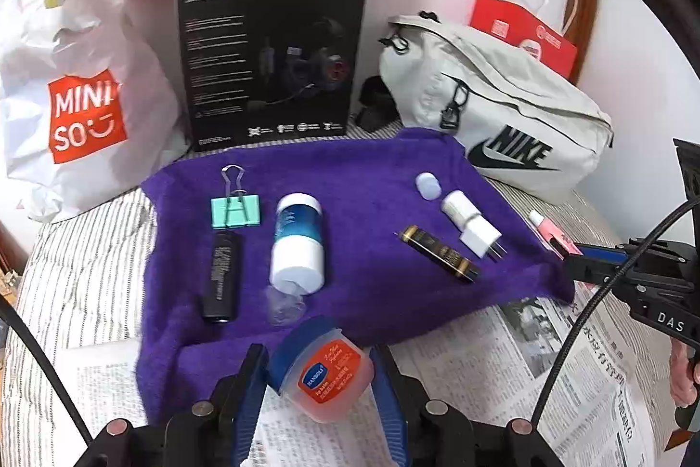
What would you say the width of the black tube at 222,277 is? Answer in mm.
23 millimeters.
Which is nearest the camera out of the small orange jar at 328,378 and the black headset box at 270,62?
The small orange jar.
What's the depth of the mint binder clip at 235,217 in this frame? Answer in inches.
9.8 inches.
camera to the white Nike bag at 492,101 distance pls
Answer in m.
0.273 meters.
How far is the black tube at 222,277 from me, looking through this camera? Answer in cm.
20.8 centimeters.
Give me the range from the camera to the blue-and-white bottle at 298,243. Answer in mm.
200 millimeters.
